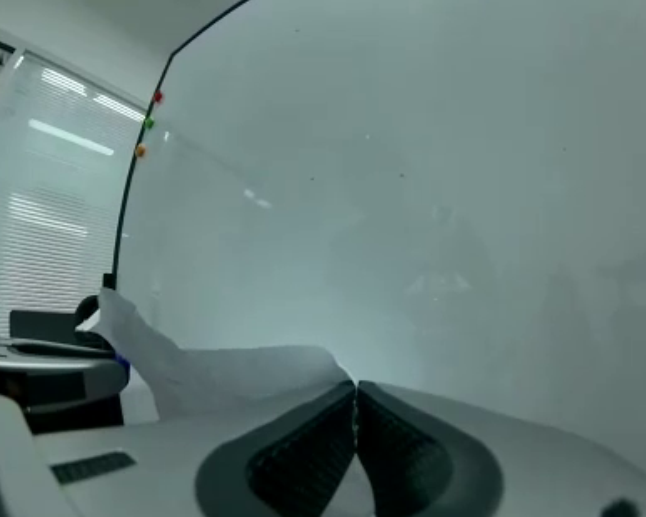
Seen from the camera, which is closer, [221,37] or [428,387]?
[428,387]

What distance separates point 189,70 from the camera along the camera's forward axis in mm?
426

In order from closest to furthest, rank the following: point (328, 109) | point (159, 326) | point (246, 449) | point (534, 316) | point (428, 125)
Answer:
point (246, 449) → point (534, 316) → point (428, 125) → point (328, 109) → point (159, 326)

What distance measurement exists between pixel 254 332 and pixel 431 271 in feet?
0.533

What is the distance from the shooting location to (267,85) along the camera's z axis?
28.0 cm

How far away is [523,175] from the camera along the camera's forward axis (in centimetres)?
13.7

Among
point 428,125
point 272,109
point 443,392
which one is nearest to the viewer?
point 443,392

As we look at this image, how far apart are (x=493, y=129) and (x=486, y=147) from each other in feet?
0.059

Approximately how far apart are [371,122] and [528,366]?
0.223 meters

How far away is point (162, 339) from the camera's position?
30.0 cm

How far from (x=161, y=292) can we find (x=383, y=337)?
0.301 m

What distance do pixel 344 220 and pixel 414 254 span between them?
6.1 cm

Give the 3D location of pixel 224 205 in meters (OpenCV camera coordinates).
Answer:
(-0.110, -0.058, 0.273)

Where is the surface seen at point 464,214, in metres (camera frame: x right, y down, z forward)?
(0.097, -0.031, 0.154)

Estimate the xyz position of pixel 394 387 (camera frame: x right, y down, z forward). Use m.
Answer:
(0.049, 0.091, 0.160)

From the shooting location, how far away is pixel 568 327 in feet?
0.367

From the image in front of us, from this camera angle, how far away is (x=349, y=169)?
0.663 feet

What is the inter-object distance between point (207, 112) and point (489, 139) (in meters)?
0.376

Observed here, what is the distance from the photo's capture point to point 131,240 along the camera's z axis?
1.308 ft

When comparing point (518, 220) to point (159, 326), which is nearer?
point (518, 220)

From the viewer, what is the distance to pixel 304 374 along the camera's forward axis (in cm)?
18.7

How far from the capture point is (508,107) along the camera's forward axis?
0.146 meters

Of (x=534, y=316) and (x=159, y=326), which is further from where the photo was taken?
(x=159, y=326)
